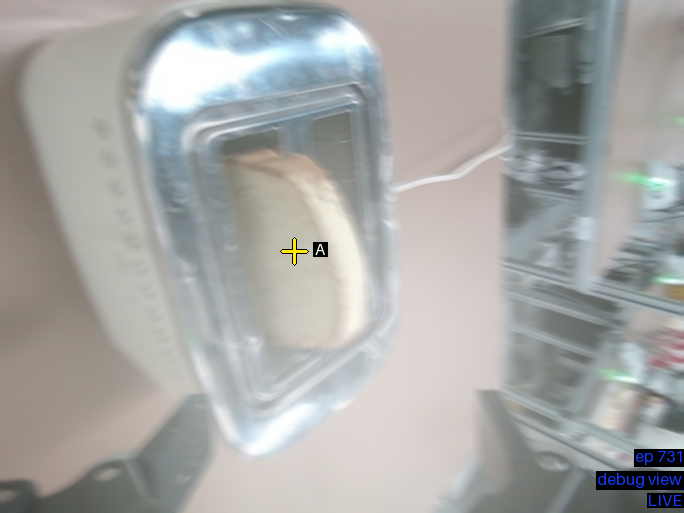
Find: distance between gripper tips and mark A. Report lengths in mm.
80 millimeters
